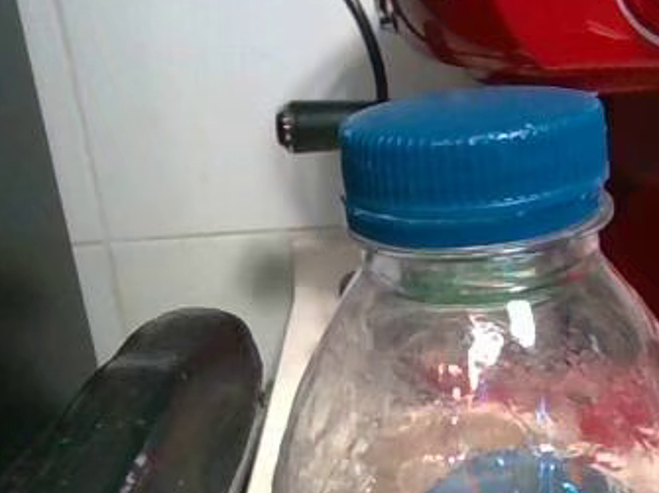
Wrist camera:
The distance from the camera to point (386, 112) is 10 cm.
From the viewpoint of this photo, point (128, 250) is 63 cm away.
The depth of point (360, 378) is 10 cm.
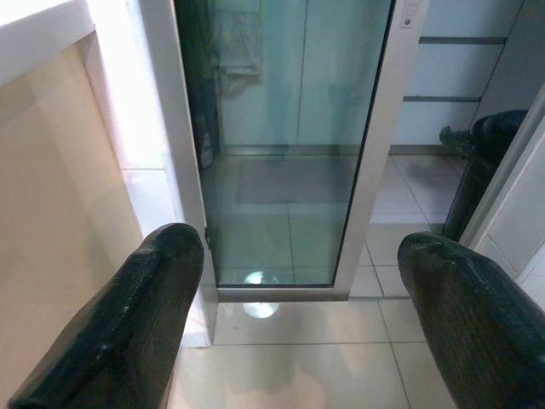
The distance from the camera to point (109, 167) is 44 cm.
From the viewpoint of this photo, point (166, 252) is 8 cm away.
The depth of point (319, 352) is 85 cm.
